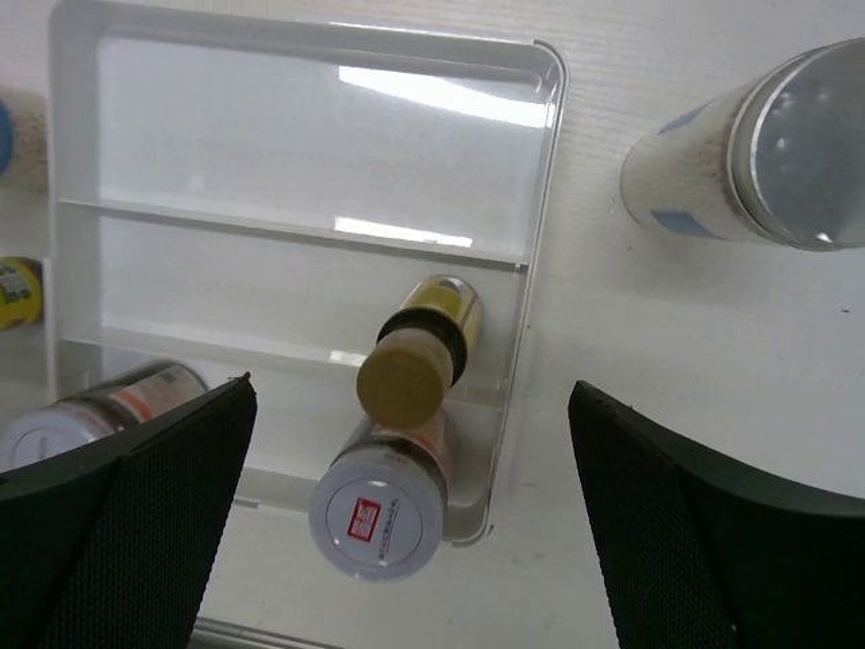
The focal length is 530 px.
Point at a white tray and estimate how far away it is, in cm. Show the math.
Location: (262, 179)
Endpoints: (265, 508), (311, 25)
Span in the image = √((311 - 265)² + (508 - 25)²) = 485 px
Real span ≈ 27.6 cm
Distance from the camera = focal length × real span / span in the image = 530 × 27.6 / 485 = 30.2 cm
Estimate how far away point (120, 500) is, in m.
0.086
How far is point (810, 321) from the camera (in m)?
0.300
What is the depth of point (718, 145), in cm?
17.0
